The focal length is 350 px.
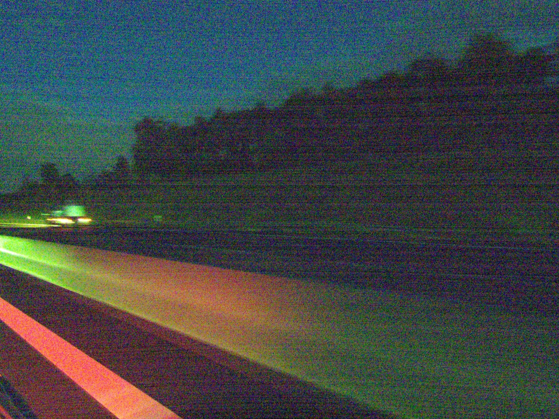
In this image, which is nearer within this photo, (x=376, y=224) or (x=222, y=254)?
(x=222, y=254)

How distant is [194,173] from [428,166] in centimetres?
5527

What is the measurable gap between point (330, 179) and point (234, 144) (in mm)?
43945

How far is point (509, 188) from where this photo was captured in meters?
22.9

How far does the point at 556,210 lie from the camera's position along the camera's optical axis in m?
19.4

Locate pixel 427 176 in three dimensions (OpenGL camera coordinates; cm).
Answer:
(1198, 263, -2831)

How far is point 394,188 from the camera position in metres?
28.7

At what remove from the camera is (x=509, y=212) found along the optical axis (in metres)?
20.6

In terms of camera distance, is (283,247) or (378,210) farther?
(378,210)

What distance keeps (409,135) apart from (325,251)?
5186cm

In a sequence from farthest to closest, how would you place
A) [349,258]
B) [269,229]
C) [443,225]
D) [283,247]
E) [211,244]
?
[269,229], [443,225], [211,244], [283,247], [349,258]

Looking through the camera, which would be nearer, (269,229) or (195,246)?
(195,246)

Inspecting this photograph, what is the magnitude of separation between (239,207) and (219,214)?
2.43 m

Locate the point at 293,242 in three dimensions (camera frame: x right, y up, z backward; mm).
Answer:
(743, -1669, -18270)

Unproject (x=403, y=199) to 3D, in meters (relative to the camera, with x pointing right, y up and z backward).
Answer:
(9.39, 0.74, -26.50)

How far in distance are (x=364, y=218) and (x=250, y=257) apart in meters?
16.1

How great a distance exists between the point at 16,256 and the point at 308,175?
106 ft

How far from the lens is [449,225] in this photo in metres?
21.8

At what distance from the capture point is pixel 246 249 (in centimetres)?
1467

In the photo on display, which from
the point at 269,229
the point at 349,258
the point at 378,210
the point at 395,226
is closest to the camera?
the point at 349,258

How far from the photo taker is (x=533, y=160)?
985 inches

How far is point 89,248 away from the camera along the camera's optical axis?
29.4 ft

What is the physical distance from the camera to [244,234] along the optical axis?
84.5ft
